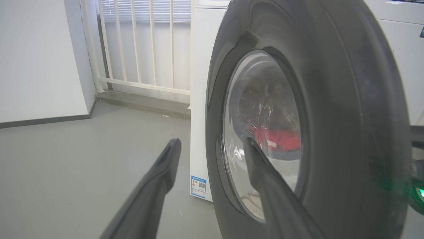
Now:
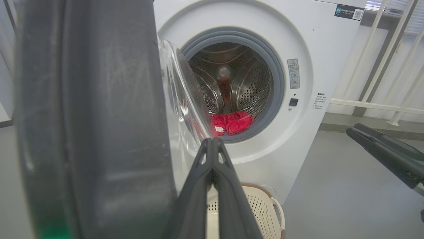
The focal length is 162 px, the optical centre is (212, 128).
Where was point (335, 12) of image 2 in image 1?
[420, 33]
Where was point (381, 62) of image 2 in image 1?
out of view
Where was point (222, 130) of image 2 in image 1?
[275, 145]
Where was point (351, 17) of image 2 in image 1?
out of view
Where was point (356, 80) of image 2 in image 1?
out of view
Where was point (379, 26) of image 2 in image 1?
out of view
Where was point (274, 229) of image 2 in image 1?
out of view
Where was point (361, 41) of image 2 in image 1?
out of view
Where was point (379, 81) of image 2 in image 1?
out of view
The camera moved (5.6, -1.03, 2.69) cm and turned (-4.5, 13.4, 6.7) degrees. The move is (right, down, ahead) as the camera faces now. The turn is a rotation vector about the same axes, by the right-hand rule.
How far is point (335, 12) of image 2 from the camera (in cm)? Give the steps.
In image 1: (420, 33)
Lens distortion: too large to triangulate
Estimated depth ≈ 35.3 cm
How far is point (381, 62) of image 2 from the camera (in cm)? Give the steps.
In image 1: out of view, so can't triangulate
Estimated depth ≈ 129.3 cm
